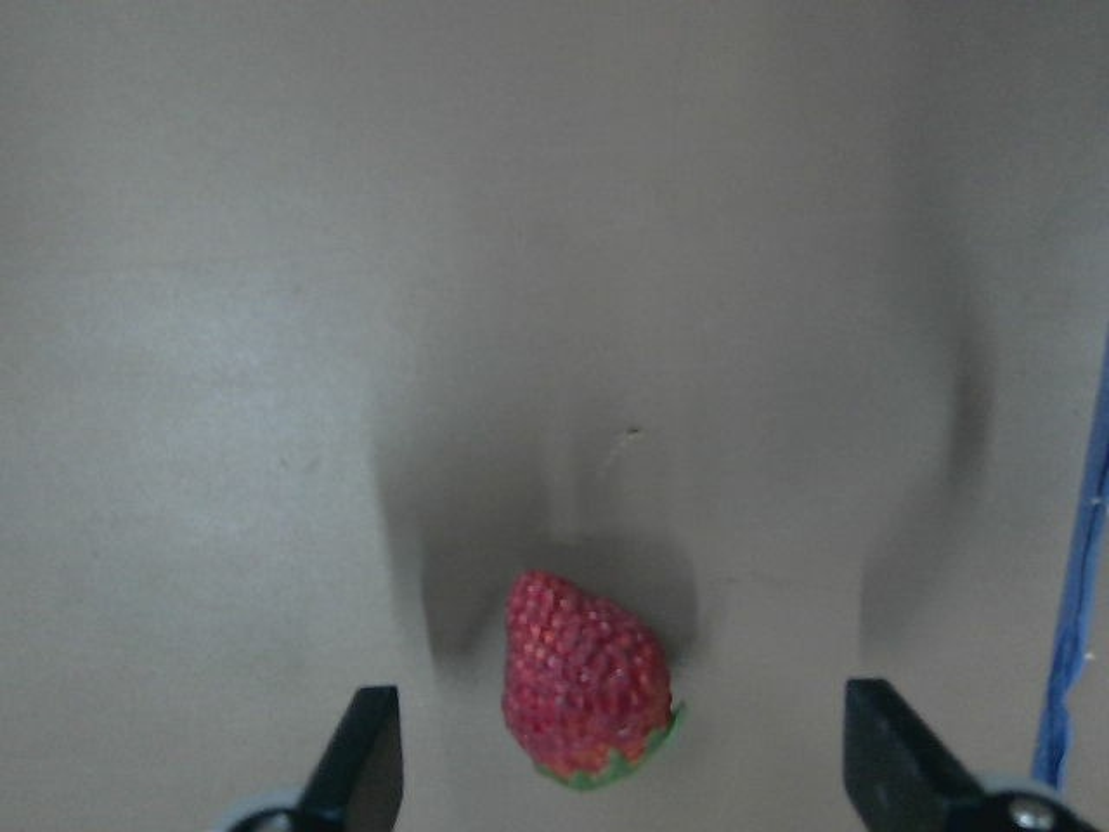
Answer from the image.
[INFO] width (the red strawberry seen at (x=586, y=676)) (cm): 2.8
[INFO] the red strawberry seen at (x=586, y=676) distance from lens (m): 0.137
